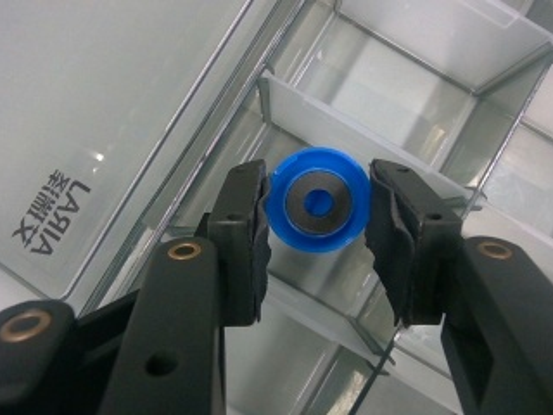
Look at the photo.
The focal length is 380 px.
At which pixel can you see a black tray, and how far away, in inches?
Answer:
I can't tell, because I don't see any black tray.
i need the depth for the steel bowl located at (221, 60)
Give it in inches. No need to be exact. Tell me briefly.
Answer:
I can't answer that: there isn't a steel bowl in the photo.
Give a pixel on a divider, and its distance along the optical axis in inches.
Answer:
(343, 130), 4 inches
